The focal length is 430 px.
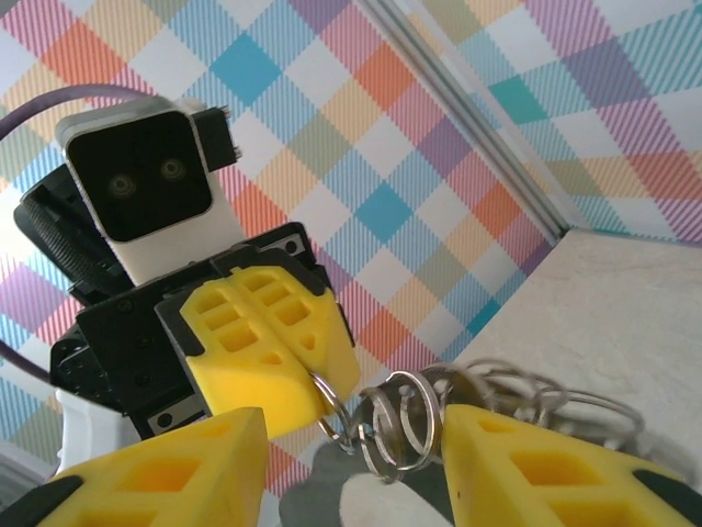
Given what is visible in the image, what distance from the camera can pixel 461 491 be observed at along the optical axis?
76 millimetres

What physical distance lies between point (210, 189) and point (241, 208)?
0.604 metres

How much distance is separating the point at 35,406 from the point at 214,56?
0.666 meters

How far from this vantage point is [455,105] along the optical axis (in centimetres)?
80.3

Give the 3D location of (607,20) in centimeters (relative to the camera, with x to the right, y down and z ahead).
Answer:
(29.2, -27.4, 47.8)

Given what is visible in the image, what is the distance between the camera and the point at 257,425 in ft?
0.276

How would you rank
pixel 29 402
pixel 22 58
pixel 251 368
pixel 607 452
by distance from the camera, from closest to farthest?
1. pixel 607 452
2. pixel 251 368
3. pixel 22 58
4. pixel 29 402

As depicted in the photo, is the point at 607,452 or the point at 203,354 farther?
the point at 203,354

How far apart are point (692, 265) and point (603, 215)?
19.1 centimetres

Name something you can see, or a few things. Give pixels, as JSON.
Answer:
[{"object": "keyring", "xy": [421, 422]}]

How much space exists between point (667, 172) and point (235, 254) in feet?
2.129

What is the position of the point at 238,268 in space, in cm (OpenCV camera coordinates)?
(-4.2, 0.1, 16.8)

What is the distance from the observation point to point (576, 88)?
589mm

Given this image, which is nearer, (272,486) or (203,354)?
(203,354)

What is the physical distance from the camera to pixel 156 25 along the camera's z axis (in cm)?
67.8

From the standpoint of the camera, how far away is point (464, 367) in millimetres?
816

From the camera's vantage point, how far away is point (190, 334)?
135 mm

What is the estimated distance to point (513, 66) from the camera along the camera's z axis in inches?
25.47
